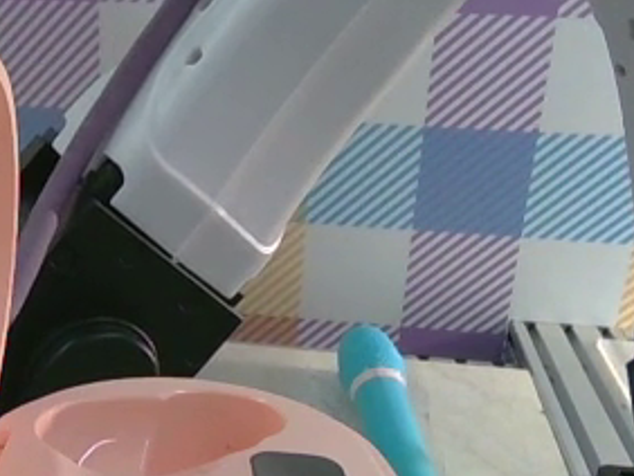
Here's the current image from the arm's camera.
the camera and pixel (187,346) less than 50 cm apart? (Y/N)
Y
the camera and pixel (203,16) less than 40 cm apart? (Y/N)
Y
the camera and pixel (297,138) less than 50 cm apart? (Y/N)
Y
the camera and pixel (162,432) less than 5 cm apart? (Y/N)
N
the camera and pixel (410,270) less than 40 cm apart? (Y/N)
N
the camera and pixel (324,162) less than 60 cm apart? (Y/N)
Y
